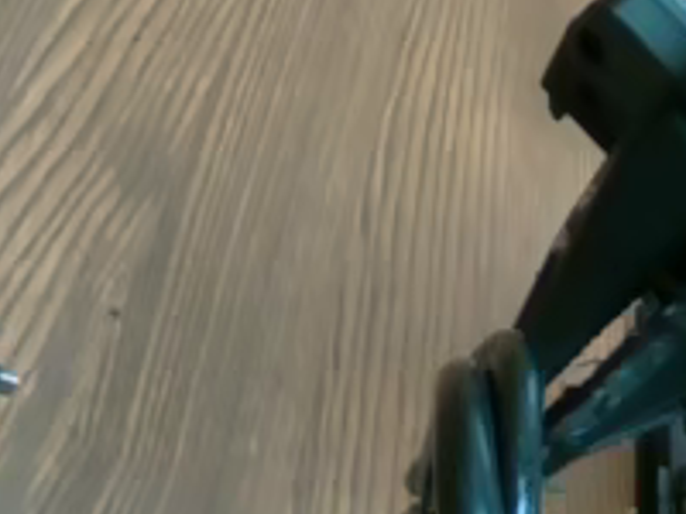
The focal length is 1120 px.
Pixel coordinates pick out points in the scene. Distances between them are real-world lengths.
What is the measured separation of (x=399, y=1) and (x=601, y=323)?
50.5 centimetres

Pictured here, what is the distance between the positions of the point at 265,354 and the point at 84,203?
9.5 cm

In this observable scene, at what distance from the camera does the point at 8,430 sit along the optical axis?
39.4 cm

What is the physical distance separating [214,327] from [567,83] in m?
0.260

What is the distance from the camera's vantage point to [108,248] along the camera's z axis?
45.2 cm

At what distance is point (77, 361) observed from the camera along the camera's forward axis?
420mm

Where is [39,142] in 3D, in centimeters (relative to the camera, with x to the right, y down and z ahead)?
(-11.6, -4.5, 45.5)

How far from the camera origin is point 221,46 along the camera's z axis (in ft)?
1.794

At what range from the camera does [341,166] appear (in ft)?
1.841

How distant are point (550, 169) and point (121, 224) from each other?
0.311 meters

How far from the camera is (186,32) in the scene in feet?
1.759

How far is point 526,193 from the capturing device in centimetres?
65.3

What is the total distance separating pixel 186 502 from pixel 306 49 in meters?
0.259

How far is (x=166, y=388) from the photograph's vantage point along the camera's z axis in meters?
0.439

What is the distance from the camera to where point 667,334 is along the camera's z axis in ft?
0.599

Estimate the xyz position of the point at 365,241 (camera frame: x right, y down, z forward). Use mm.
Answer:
(13, -8, 546)

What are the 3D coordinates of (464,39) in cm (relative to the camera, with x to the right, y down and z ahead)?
(7.7, -13.6, 69.1)
